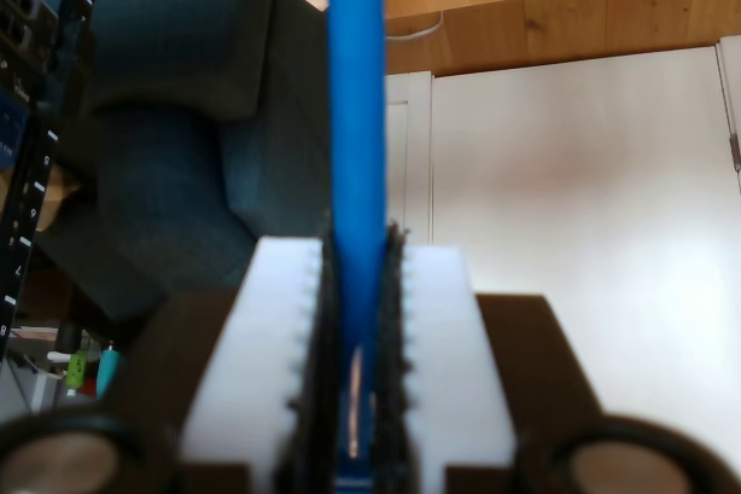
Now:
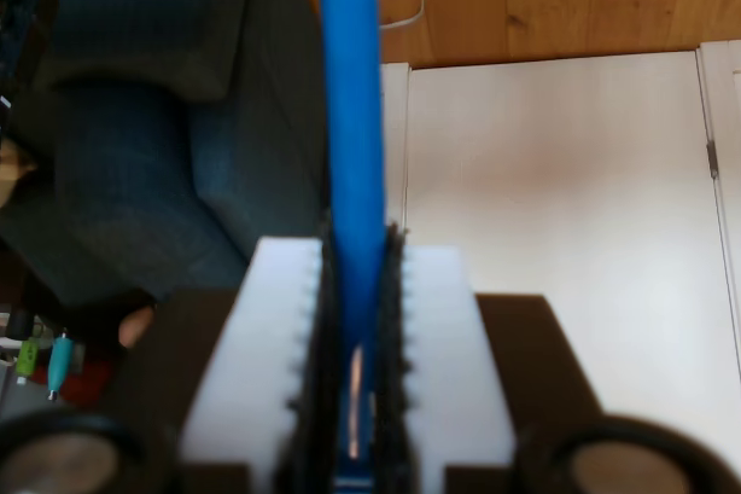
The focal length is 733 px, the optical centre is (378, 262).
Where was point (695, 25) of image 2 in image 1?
[713, 21]
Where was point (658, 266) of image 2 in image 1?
[684, 260]
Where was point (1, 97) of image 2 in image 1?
[49, 131]
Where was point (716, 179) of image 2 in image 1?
[740, 172]
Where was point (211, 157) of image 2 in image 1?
[242, 172]
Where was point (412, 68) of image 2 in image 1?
[434, 75]
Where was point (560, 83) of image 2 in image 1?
[581, 84]
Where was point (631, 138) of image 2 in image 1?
[654, 134]
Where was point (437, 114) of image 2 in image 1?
[460, 119]
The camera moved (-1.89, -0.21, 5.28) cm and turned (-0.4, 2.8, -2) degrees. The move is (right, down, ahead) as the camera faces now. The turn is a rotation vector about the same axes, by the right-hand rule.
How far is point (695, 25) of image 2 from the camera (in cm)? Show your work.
Match in image 1: (713, 21)
Lens distortion: small
With the camera's turn undone = (713, 21) rotated by (0.4, -2.8, 2) degrees = (679, 31)
Shift in x = 679 - 695 = -16 px
Pixels from centre = 679 - 378 = 301 px
Depth = (focal length · move right - pixels from centre · move ahead) / shift = (733 · (-1.89) - 301 · 5.28) / (-16) = (-1385.37 - 1589.28) / (-16) = -2974.65 / (-16) = 185.9 cm
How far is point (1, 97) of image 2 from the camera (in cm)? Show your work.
Match in image 1: (49, 131)
Lens distortion: small
With the camera's turn undone = (49, 131) rotated by (0.4, -2.8, 2) degrees = (10, 110)
Shift in y = 110 - 97 = 13 px
Pixels from centre = 110 - 262 = -152 px
Depth = (focal length · move down - pixels from centre · move ahead) / shift = (733 · (-0.21) - (-152) · 5.28) / 13 = (-153.93 - (-802.56)) / 13 = 648.63 / 13 = 49.9 cm
